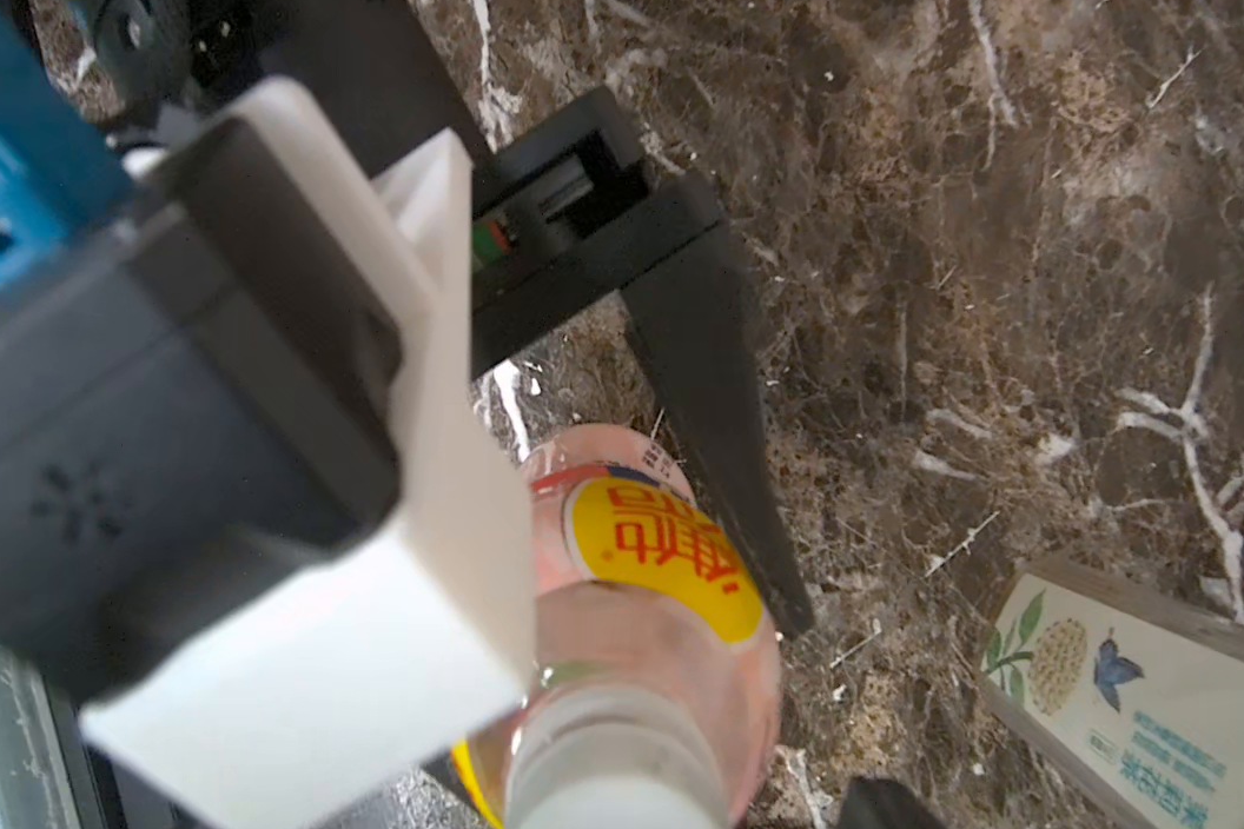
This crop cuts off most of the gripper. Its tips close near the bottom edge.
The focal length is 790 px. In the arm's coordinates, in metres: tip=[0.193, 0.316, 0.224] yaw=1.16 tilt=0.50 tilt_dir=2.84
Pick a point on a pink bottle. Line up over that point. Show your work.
Pink bottle: at (616, 782)
Going straight down, the gripper lands at: (560, 826)
Gap right in the picture ≈ 0.006 m
Gap up in the picture ≈ 0.010 m
Picture right, in the arm's axes = (cos(yaw), sin(yaw)) = (cos(1.16), sin(1.16)) = (0.399, 0.917)
Picture up, in the arm's axes = (-sin(yaw), cos(yaw)) = (-0.917, 0.399)
Move = gap right × picture right + gap up × picture up = 0.006 × (0.399, 0.917) + 0.010 × (-0.917, 0.399) = (-0.007, 0.009) m
Target = tip + move = (0.193, 0.316) + (-0.007, 0.009) = (0.186, 0.325) m
Length of the move = √((-0.007)² + 0.009²) = 0.011 m
Lined up already (within 0.02 m)? 0.011 < 0.02, so yes
